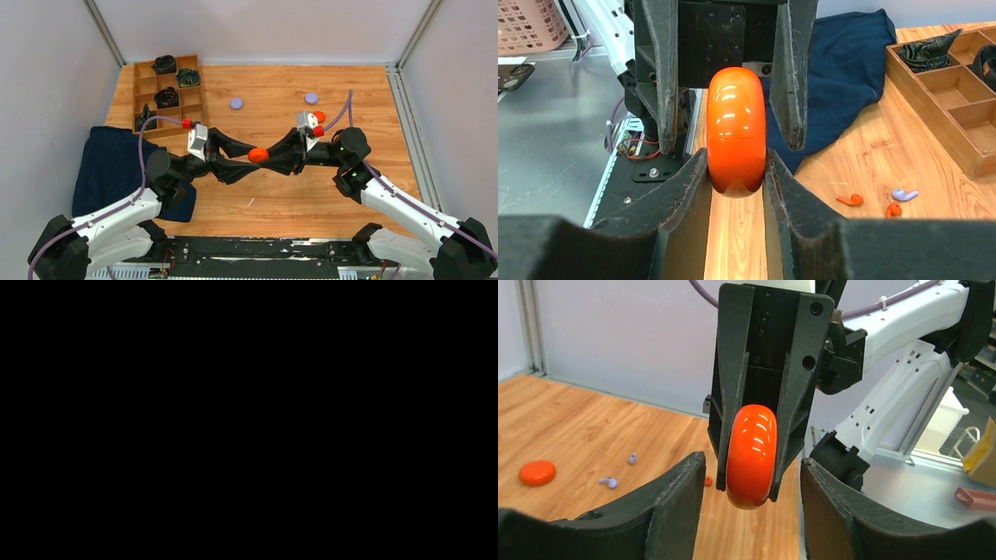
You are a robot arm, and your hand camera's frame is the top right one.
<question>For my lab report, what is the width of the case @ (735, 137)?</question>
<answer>It measures about 0.8 inches.</answer>
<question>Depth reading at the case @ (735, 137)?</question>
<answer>Roughly 4.3 inches.</answer>
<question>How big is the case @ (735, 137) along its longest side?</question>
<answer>About 1.8 inches.</answer>
